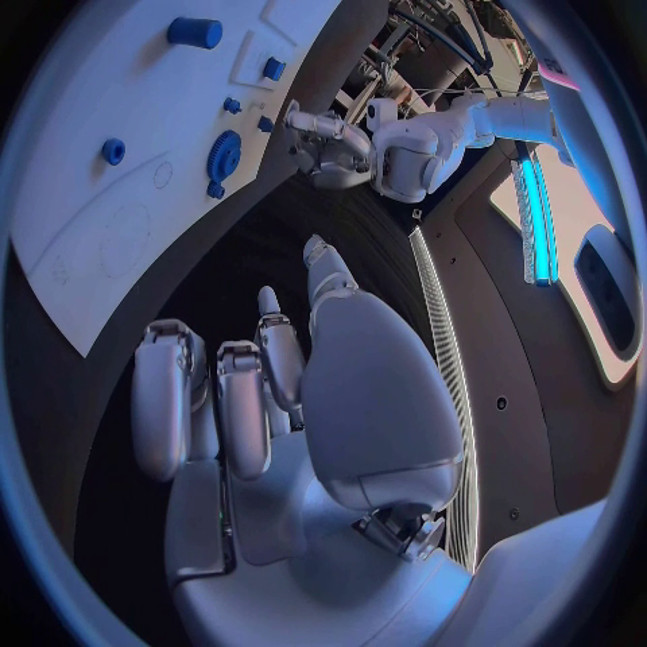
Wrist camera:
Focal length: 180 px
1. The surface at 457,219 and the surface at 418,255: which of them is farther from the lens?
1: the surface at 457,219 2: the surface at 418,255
2: the surface at 418,255
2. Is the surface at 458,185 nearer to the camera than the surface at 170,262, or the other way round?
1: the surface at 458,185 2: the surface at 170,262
2: the surface at 170,262
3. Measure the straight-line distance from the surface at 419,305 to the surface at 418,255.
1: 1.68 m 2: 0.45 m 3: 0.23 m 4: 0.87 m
4: 0.87 m
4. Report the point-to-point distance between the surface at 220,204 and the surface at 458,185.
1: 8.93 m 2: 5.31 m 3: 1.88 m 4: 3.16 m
4: 3.16 m
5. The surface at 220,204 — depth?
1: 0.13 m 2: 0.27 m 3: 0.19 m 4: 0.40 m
2: 0.27 m
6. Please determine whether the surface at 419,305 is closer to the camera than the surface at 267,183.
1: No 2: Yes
1: No
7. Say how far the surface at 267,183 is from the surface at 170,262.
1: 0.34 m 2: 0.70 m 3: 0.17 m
1: 0.34 m
